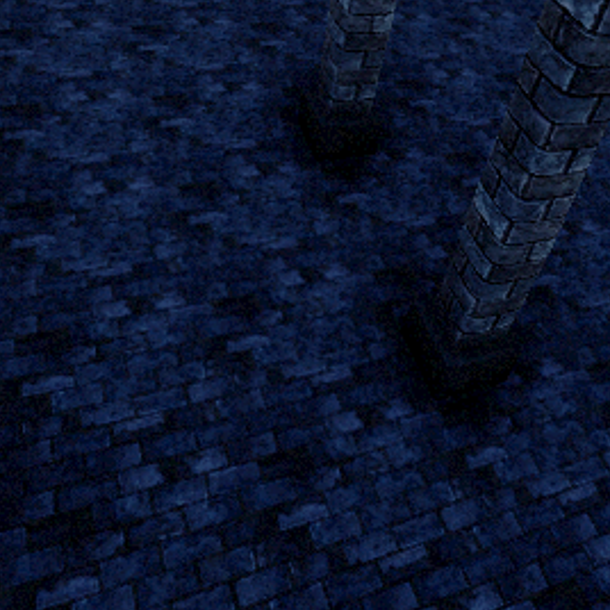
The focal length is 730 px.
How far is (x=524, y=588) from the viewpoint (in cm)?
522

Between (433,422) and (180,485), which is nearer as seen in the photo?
(180,485)

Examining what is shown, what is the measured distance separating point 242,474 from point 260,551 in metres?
0.55

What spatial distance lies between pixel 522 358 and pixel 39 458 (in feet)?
12.7

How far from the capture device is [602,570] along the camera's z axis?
210 inches

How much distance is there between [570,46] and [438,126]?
485 centimetres

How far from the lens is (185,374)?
6010 mm

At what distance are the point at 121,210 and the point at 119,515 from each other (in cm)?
290

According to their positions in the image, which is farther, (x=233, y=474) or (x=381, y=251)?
(x=381, y=251)

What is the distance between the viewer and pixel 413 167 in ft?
26.1

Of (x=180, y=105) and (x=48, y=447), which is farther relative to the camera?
(x=180, y=105)

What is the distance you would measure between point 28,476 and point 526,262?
3.69 meters

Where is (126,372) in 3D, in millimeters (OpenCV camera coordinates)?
(-1327, 460, 5972)

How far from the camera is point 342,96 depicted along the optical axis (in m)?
7.30

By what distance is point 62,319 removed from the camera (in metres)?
6.21

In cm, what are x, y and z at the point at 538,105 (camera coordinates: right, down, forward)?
(140, -119, 409)

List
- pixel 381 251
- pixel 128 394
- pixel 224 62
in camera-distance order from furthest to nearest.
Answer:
pixel 224 62 → pixel 381 251 → pixel 128 394

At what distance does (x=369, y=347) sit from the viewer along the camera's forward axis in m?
6.35

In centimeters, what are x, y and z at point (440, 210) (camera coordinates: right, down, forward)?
(145, -102, 754)

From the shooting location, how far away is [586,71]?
3740 millimetres

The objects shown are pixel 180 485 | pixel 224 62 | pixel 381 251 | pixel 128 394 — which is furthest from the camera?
pixel 224 62

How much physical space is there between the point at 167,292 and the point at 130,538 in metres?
2.06

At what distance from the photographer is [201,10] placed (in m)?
9.49
